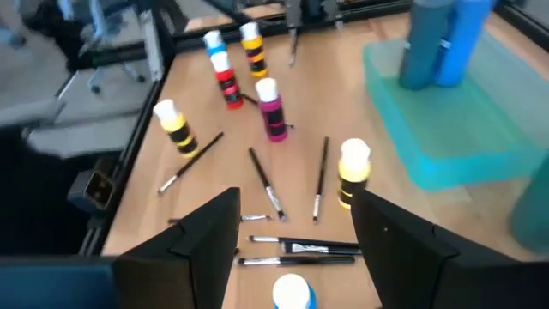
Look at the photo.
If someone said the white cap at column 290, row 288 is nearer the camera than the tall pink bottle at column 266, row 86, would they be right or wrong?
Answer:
right
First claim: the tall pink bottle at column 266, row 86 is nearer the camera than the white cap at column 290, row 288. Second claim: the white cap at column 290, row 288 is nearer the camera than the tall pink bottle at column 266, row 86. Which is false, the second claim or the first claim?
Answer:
the first claim
